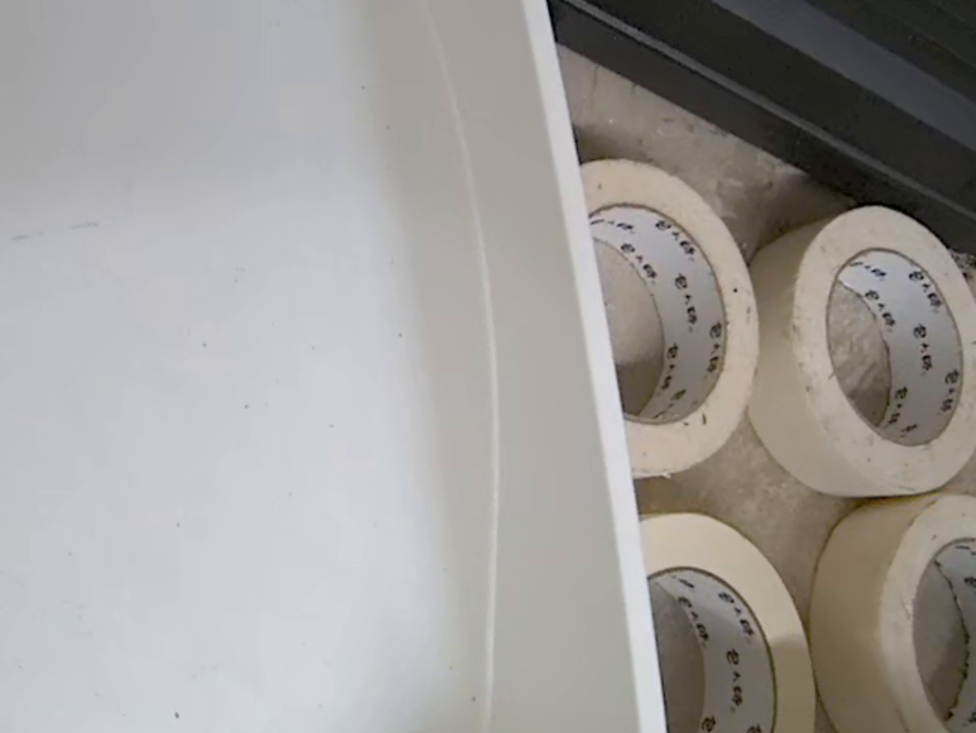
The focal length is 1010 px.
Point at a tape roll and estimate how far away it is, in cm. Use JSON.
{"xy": [891, 451], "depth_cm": 42.3}
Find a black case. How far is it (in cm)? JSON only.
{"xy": [891, 26], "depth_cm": 40.8}
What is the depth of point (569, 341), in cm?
30.9
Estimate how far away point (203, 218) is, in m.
0.355
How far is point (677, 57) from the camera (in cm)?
41.0
